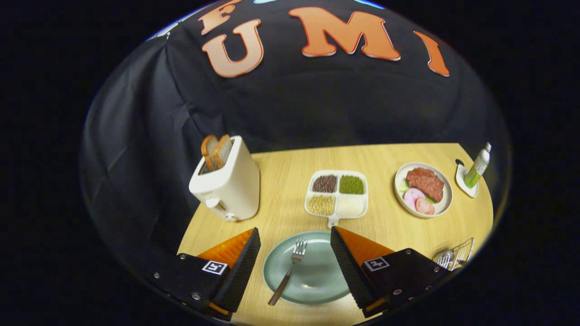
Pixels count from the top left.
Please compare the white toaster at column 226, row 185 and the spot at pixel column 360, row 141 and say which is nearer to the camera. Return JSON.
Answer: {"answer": "white toaster at column 226, row 185"}
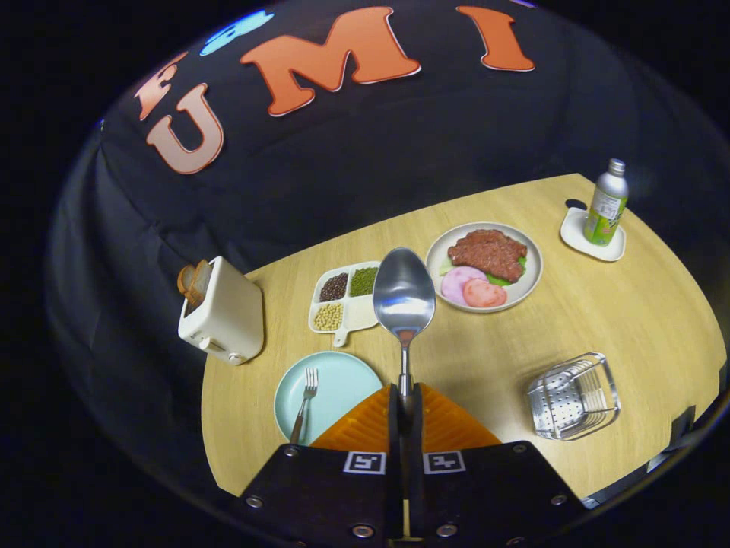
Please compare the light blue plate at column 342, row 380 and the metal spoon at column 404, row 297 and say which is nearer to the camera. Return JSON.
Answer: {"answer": "metal spoon"}
